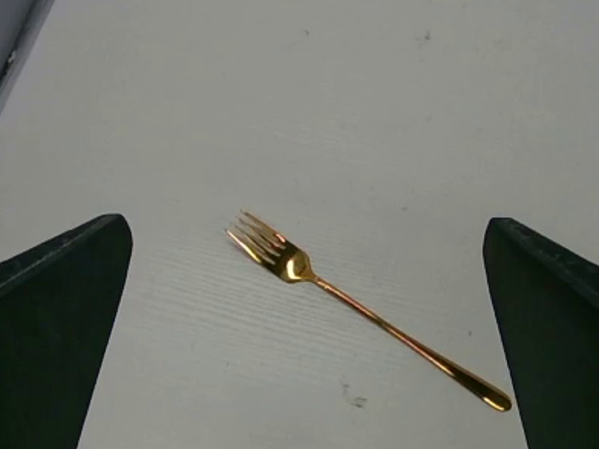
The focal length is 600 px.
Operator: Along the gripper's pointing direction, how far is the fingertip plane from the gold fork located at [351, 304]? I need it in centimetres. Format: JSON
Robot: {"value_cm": 9.2}
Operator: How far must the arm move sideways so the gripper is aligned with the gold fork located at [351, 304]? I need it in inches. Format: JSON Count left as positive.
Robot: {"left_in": -0.8}
